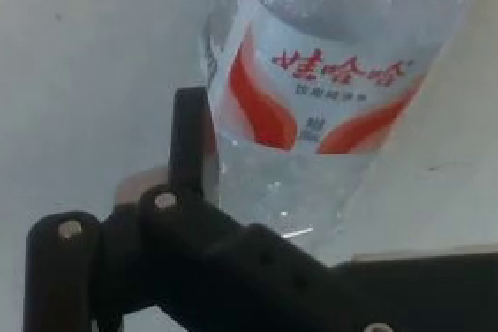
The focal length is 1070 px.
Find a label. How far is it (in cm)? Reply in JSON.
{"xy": [292, 90], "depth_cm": 28.9}
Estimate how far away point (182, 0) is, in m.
0.340
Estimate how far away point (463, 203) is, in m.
0.446
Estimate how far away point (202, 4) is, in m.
0.342
